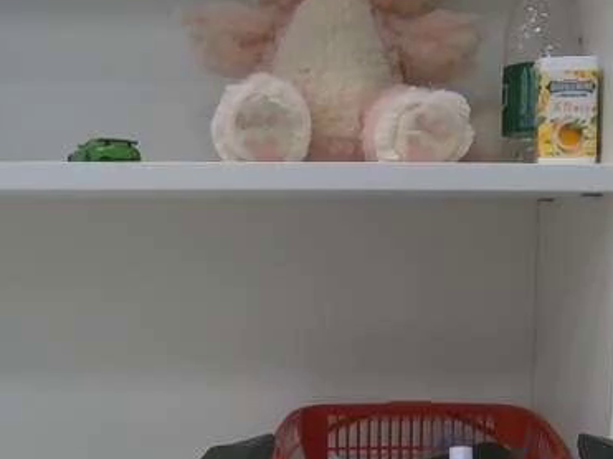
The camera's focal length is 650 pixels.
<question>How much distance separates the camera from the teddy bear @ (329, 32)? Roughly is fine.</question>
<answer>56 centimeters</answer>
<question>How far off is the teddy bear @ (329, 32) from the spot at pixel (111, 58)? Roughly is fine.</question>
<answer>26 centimeters</answer>
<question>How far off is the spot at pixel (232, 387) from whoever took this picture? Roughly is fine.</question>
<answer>69 centimeters</answer>
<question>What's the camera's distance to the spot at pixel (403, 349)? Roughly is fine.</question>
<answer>67 centimeters</answer>
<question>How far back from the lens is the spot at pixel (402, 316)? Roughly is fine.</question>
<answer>67 centimeters</answer>
